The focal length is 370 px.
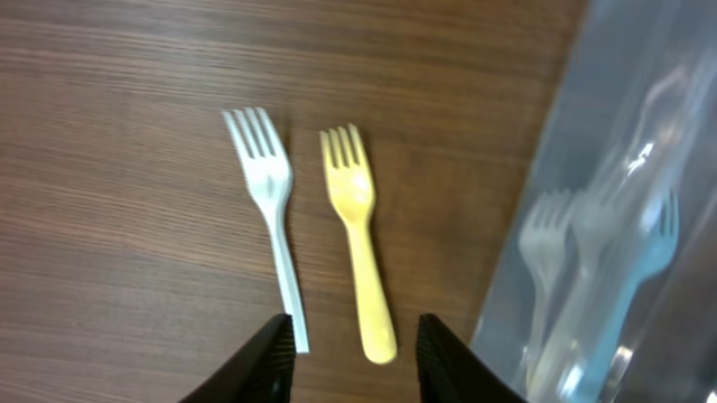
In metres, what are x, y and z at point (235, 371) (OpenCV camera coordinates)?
(-0.022, 0.030, 0.064)

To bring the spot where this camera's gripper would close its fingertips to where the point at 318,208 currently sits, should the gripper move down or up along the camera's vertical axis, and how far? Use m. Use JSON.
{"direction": "up", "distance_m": 0.030}

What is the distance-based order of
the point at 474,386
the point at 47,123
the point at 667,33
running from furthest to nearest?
the point at 47,123, the point at 667,33, the point at 474,386

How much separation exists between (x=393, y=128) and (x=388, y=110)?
0.034 ft

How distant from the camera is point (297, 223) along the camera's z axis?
8.80 inches

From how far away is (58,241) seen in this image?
0.231 metres

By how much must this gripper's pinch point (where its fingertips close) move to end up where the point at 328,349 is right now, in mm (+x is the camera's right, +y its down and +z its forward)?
(-20, 68, 155)

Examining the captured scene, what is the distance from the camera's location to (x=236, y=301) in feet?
0.790

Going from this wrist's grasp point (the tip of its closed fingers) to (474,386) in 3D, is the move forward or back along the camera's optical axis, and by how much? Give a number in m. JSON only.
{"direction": "back", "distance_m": 0.037}

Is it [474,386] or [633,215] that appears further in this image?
[633,215]

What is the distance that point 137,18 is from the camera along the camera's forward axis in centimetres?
19.3

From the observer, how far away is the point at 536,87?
0.197m

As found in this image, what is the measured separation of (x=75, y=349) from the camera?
0.837ft

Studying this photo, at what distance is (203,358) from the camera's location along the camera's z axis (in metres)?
0.255

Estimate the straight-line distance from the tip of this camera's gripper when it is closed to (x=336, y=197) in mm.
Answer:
125

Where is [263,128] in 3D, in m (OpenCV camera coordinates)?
(-0.054, -0.042, 0.206)

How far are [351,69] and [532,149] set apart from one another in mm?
112

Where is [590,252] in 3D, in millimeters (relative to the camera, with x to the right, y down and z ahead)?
(144, 31, 224)

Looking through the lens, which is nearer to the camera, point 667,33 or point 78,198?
point 667,33

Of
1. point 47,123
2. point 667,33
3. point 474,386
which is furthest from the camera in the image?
point 47,123

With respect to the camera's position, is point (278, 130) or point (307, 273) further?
point (307, 273)

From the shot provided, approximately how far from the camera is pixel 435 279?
0.232 metres

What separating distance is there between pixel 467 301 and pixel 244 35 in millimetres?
208

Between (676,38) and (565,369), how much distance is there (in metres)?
0.212

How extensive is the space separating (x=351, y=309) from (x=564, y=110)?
0.175 meters

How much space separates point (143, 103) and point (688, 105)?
0.303 m

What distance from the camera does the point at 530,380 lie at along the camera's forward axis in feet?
0.829
